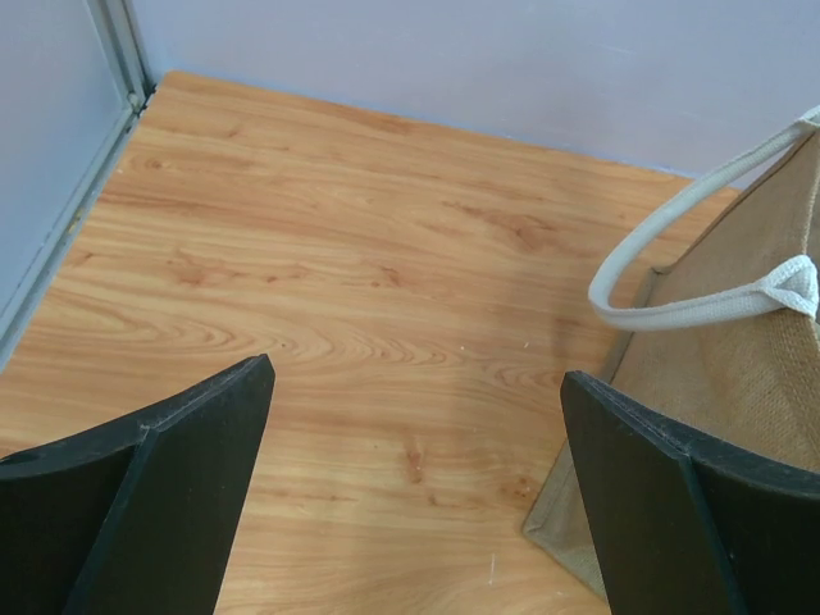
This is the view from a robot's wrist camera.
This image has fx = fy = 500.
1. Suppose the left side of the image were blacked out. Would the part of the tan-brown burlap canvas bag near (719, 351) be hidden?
no
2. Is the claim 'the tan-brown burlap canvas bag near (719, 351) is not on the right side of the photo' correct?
no
